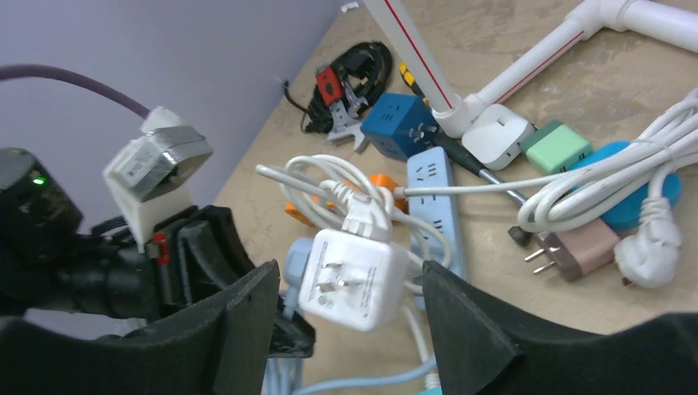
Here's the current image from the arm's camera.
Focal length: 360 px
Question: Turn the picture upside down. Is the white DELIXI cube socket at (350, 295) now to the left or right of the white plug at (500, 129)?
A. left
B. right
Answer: B

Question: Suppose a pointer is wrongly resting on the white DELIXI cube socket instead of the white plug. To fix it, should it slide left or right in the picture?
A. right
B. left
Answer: A

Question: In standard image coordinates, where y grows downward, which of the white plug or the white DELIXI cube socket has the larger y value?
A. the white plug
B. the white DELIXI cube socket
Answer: B

